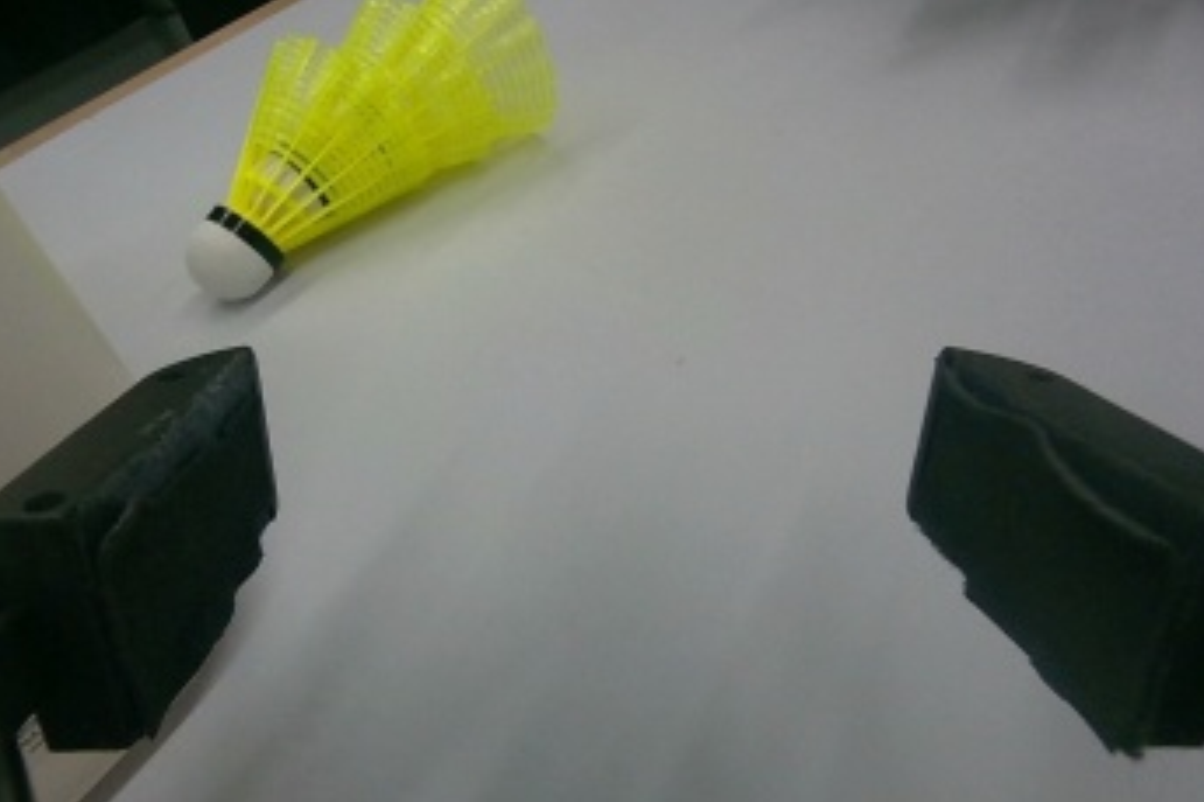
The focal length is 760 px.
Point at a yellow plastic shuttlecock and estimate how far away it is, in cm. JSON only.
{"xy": [386, 110], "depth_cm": 24.5}
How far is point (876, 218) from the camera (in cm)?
21.8
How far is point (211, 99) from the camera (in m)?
0.394
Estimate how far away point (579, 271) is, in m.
0.226
